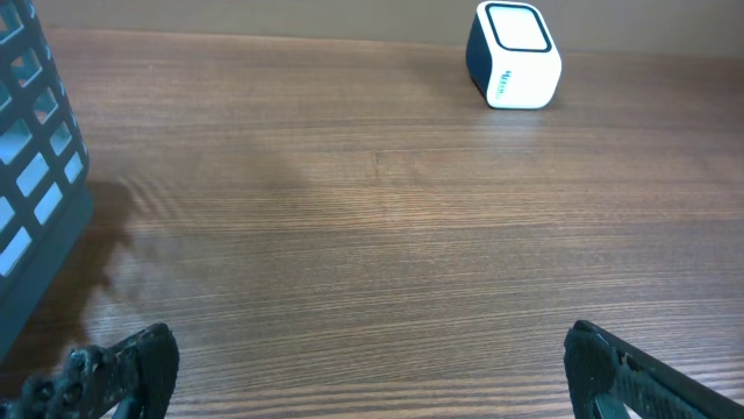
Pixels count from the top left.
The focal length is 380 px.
sideways alignment to the small white scanner seen at x=515, y=65 = right 0.162 m
jaw tips to the small white scanner seen at x=515, y=65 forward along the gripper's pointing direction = 0.390 m
